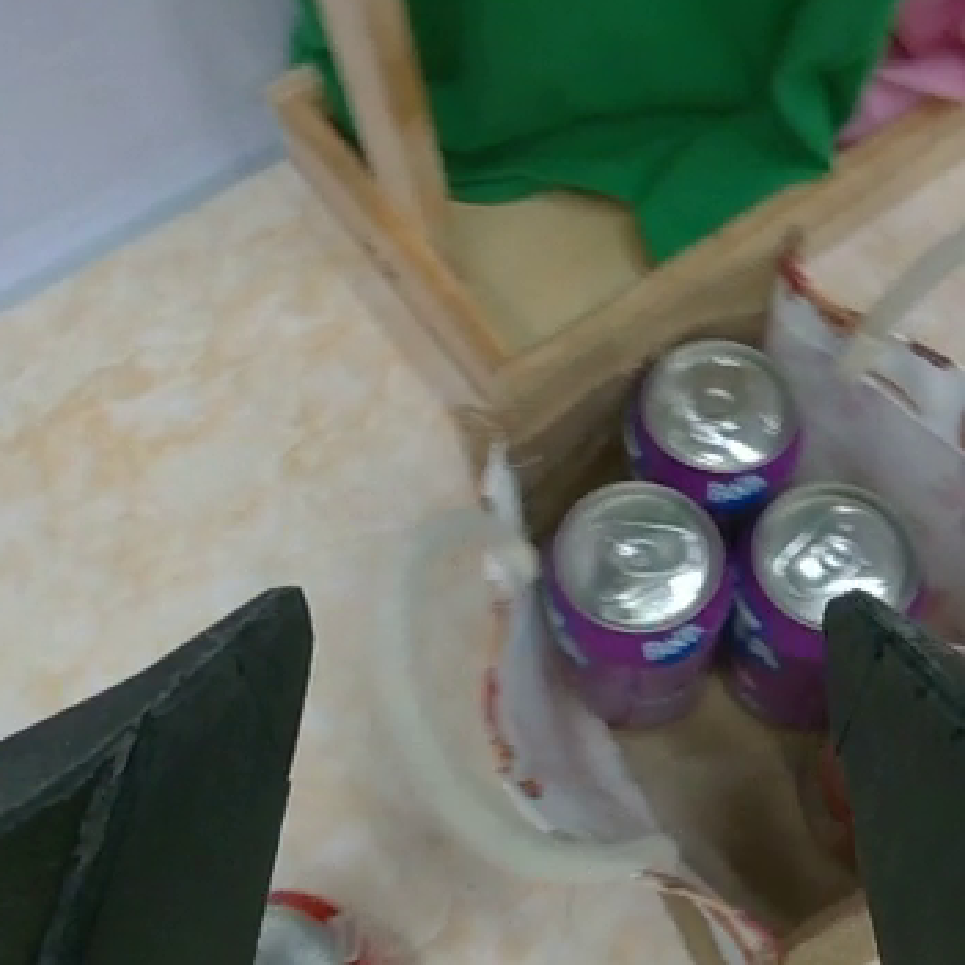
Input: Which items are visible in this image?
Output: The image shows purple cans, an open bag with pale handles, a wooden container, green fabric, pink material, part of a red and silver object and two dark gripper fingers.
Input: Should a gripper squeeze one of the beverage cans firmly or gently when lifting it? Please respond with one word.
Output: Gently
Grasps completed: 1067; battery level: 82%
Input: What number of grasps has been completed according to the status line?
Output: 1067 grasps
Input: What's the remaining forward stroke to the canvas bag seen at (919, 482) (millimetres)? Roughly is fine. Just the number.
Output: 164
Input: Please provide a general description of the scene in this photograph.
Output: Two dark gripper fingers extend over an open bag that holds three purple cans with silver tops. Beside the bag is a wooden container with green fabric in it, and some pink material is visible nearby. The surface below has a mottled cream and beige pattern, and part of a red and silver object appears near the bottom edge.
